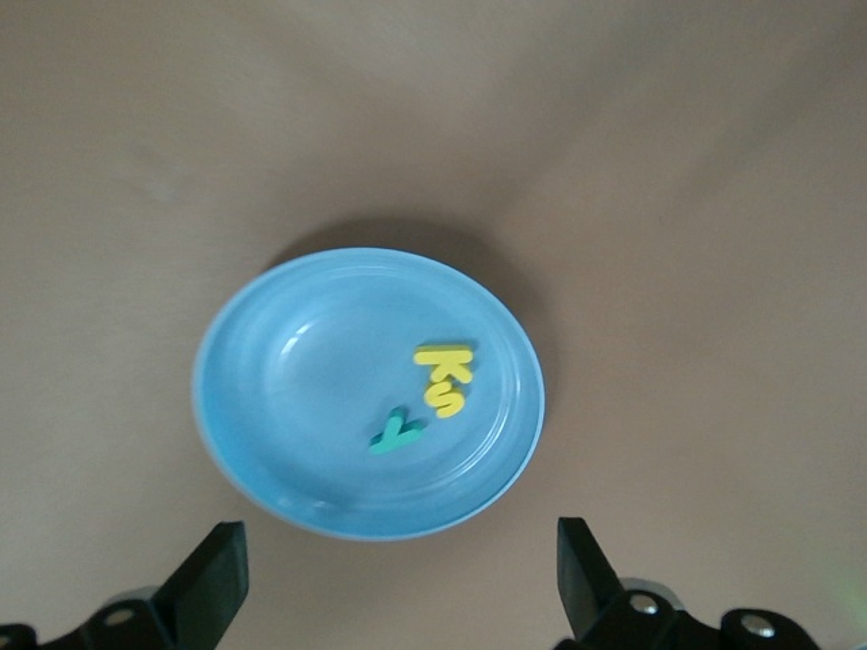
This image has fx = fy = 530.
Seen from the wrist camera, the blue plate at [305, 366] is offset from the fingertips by 6.7 centimeters left.
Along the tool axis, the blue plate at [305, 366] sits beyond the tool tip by 14.7 centimeters.
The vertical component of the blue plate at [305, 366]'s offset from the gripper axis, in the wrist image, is 2.9 centimeters up.
